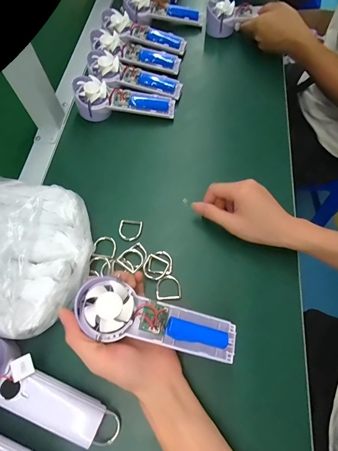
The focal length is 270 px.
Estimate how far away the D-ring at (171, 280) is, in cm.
35.4
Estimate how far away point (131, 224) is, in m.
0.39
